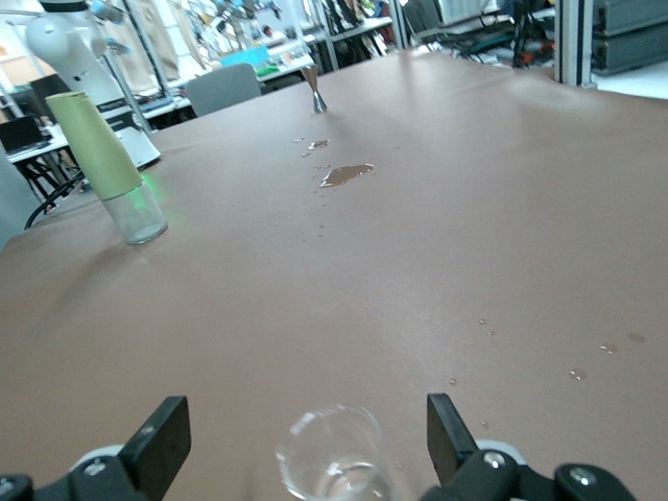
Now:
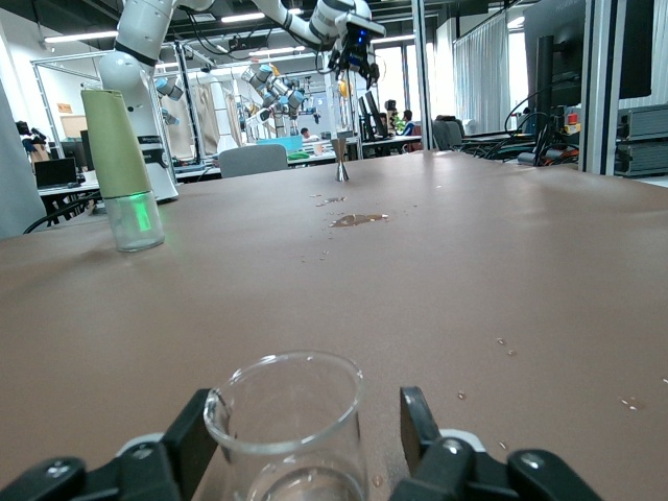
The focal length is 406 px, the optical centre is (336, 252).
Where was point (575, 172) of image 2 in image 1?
[552, 83]
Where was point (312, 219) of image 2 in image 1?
[302, 178]
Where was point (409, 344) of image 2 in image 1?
[410, 333]
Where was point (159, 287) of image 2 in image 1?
[183, 288]
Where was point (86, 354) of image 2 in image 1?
[149, 374]
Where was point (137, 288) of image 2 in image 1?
[164, 292]
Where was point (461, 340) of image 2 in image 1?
[451, 324]
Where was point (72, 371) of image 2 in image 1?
[145, 393]
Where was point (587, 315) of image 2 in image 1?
[552, 284]
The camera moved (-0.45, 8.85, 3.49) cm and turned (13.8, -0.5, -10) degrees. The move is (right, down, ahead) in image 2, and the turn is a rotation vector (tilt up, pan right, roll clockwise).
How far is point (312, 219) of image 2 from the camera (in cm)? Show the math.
Same point in image 1: (302, 178)
Lens distortion: small
Without the rotation = (302, 178) rotated by (-13.8, 0.5, 10) degrees = (311, 272)
Disparity in y = 272 − 219 = 53 px
Pixels from centre = 272 − 252 = 20 px
Depth = (focal length × move down − pixels from centre × move ahead) / disparity = (406 × 8.85 − 20 × 3.49) / 53 = (3593.1 − 69.8) / 53 = 3523.3 / 53 = 66.5 cm
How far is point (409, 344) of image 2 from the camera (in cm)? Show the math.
Same point in image 1: (410, 333)
Lens distortion: small
Without the rotation = (410, 333) rotated by (-13.8, 0.5, 10) degrees = (395, 455)
Disparity in y = 455 − 344 = 111 px
Pixels from centre = 455 − 252 = 203 px
Depth = (focal length × move down − pixels from centre × move ahead) / disparity = (406 × 8.85 − 203 × 3.49) / 111 = (3593.1 − 708.47) / 111 = 2884.63 / 111 = 26.0 cm
